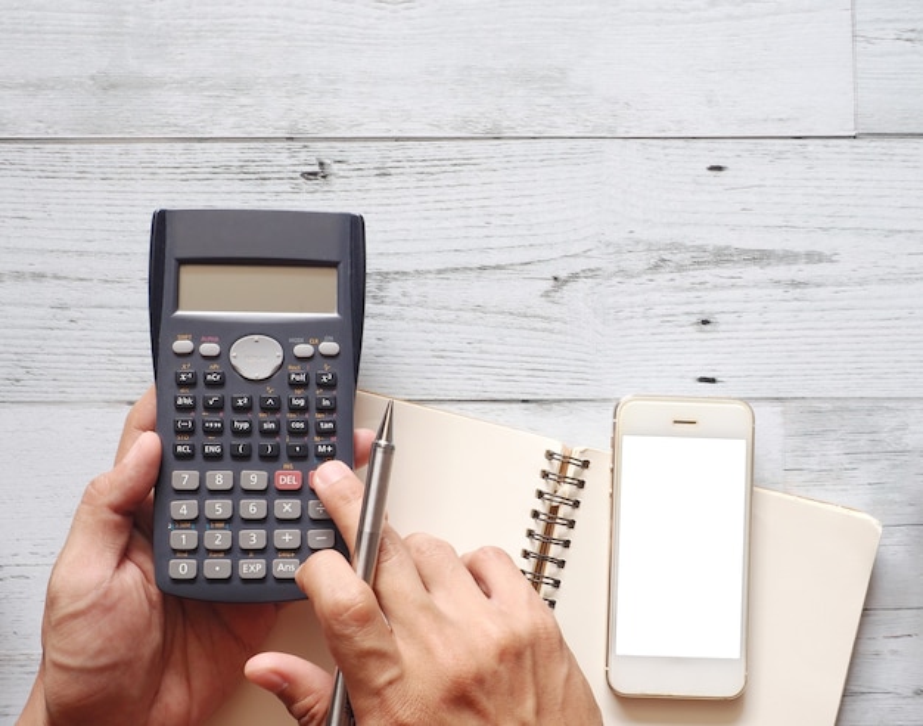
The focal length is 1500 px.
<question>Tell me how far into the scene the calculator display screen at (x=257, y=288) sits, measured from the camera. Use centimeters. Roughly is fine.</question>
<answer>About 60 centimeters.</answer>
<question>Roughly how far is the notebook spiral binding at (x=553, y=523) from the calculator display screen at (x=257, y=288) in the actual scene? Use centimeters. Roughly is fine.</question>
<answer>About 16 centimeters.</answer>
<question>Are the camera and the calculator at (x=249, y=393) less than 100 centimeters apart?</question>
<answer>Yes.</answer>
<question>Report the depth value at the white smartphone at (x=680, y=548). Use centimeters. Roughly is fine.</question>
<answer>About 63 centimeters.</answer>
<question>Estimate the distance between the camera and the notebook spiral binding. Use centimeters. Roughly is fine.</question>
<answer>About 63 centimeters.</answer>
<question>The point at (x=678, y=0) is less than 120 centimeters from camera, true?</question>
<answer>Yes.</answer>
